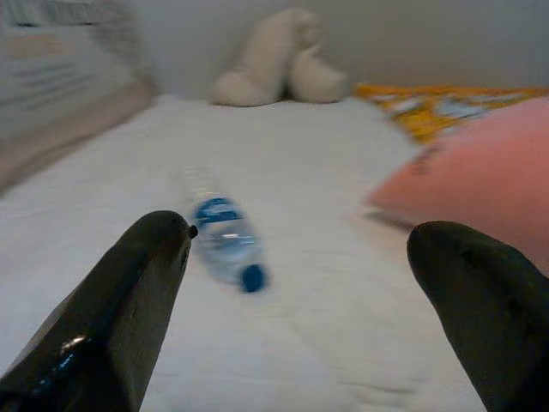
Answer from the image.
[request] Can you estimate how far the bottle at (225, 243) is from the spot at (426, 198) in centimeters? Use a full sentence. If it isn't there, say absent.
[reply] The distance separating the spot at (426, 198) and the bottle at (225, 243) is roughly 22.5 centimetres.
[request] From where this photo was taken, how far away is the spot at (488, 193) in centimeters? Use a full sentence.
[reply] The spot at (488, 193) is at a depth of 33.3 centimetres.
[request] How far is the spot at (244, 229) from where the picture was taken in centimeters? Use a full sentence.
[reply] From the lens, the spot at (244, 229) is about 40.0 centimetres away.
